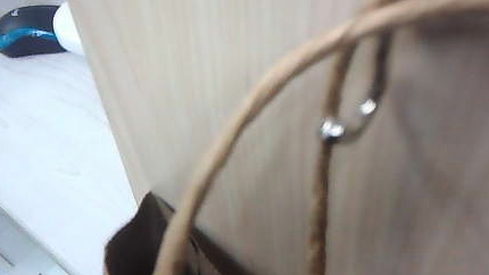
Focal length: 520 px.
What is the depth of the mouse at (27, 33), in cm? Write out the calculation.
Physical size ~ 4.8 cm
Edge pixels: (24, 7), (30, 55)
Size in the image = sqrt((30 - 24)**2 + (55 - 7)**2) = 48 px
Depth = focal length * physical size / size in the image = 520 * 4.8 / 48 = 52.0 cm
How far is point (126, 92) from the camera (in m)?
0.142
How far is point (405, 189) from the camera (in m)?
0.095
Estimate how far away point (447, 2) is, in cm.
6.3
